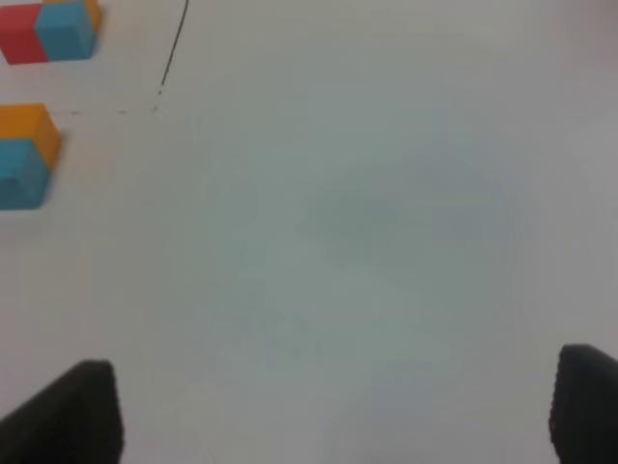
* **L/R of the orange block at pixel [22, 121] w.r.t. gripper:** left
* **forward TCP travel left to the orange block at pixel [22, 121]:** 330 millimeters
